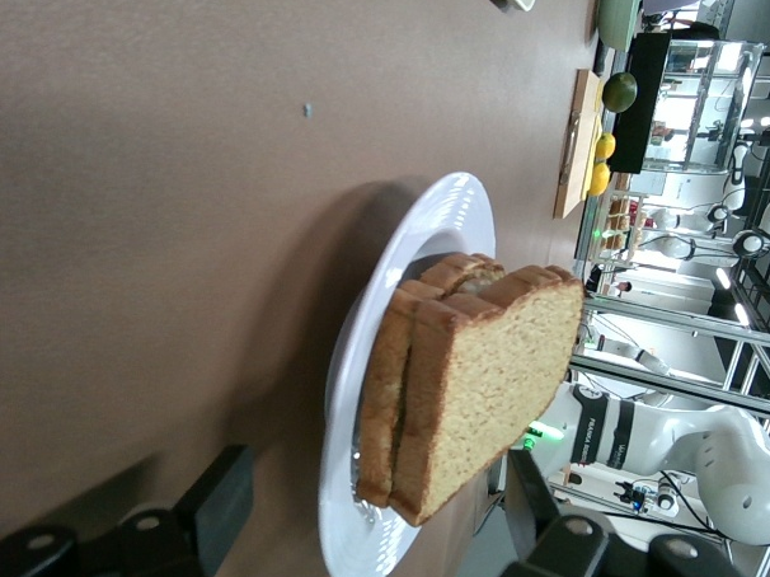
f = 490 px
**Question:** How much should the claw move across and up or down to aim at the plate near (365,538) (centimeters)? Round it. Leave out the unit. Use signs: + is right and down.
**Answer:** (-1, 6)

**Question:** how far the bread near (489,353) from gripper fingers
I need it in centimeters. Round it. Leave out the unit.
**Answer:** 8

**Question:** Along the gripper's axis, how far is the plate near (365,538) ahead of the jaws (centimeters)? Round it. Leave out the unit.
**Answer:** 6

